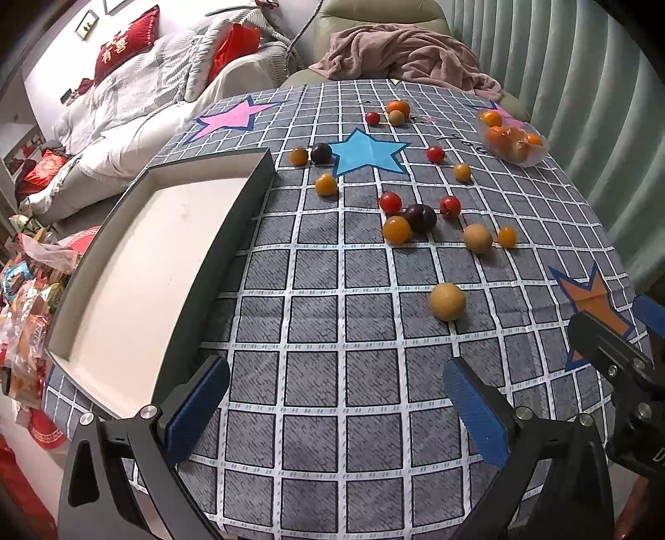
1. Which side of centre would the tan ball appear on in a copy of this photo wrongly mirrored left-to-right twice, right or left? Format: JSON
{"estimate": "right"}
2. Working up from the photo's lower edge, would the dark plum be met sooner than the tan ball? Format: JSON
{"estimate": "no"}
